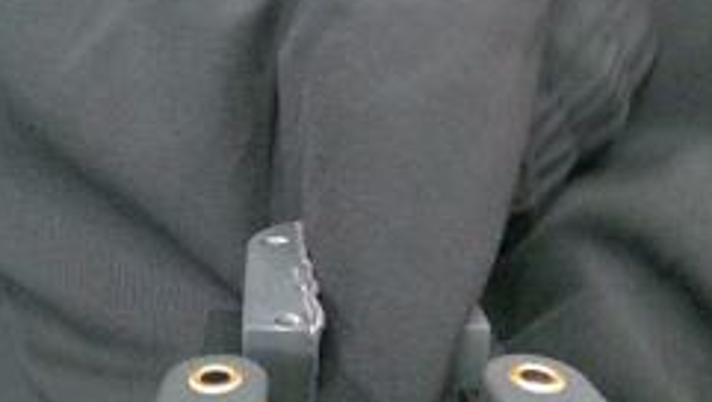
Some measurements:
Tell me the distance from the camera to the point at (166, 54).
11.9 centimetres.
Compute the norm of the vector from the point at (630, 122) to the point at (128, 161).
10.0 centimetres.
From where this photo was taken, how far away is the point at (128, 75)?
11.9 centimetres.
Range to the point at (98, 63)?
12.2 centimetres.
